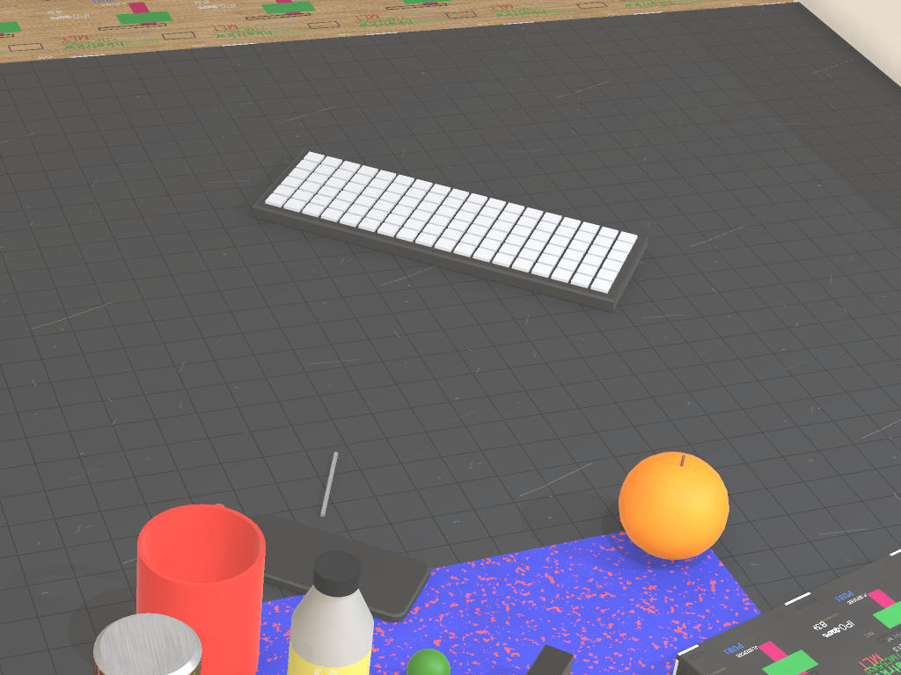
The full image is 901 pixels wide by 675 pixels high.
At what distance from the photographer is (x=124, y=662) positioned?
3.973 feet

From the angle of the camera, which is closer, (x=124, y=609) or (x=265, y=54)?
(x=124, y=609)

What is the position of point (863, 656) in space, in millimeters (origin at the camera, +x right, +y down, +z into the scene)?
(295, 228, 1427)

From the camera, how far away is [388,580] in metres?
1.471

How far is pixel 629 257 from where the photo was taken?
1.884m

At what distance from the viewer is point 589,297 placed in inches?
71.81

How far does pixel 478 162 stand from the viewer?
2.041 metres

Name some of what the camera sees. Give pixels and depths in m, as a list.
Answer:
- bottle (332, 621): 1.257 m
- mug (206, 558): 1.393 m

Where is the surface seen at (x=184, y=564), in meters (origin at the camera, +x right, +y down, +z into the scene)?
(-0.185, 0.158, 1.393)

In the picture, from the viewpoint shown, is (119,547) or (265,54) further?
(265,54)

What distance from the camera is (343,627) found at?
1259mm

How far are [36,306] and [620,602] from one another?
0.592m

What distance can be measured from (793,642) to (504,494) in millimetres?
271

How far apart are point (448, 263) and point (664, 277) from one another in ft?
0.680

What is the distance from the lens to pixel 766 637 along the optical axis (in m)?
1.434

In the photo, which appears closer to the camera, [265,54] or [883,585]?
[883,585]

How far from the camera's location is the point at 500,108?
2146 mm

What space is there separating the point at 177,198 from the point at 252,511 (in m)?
0.481
